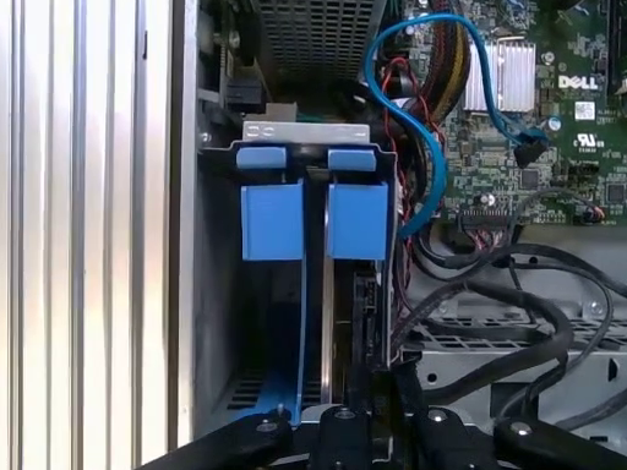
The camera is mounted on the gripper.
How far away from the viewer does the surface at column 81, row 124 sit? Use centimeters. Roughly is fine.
32 centimeters.
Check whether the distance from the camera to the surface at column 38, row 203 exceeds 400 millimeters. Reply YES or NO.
NO.
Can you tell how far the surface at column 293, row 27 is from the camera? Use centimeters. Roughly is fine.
21 centimeters.
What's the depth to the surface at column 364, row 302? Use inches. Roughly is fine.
7 inches.
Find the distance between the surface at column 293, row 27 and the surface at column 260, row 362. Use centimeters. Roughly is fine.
17 centimeters.
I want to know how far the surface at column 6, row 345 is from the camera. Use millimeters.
319 millimeters.
